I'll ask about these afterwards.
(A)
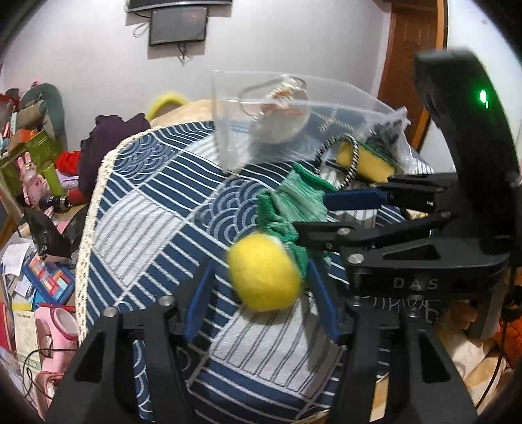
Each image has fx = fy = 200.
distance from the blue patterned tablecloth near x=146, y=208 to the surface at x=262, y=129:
13 centimeters
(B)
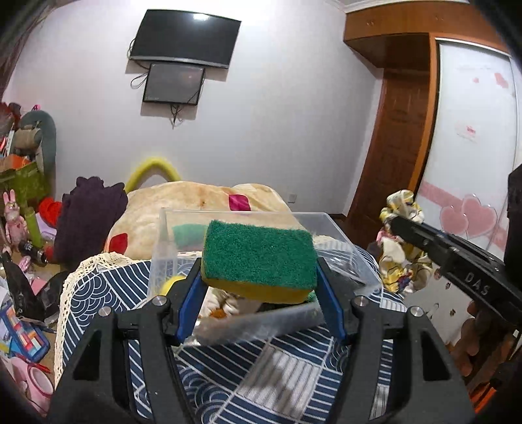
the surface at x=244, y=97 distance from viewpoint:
135 centimeters
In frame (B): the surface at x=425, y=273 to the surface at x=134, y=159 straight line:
157 centimeters
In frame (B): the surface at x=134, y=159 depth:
120 centimeters
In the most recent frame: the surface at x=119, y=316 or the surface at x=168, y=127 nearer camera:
The surface at x=119, y=316
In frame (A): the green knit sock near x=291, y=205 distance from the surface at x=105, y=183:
20 centimeters
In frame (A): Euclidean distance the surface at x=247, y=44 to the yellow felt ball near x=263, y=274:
164 centimeters
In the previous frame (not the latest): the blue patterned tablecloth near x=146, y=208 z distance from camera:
16 centimeters
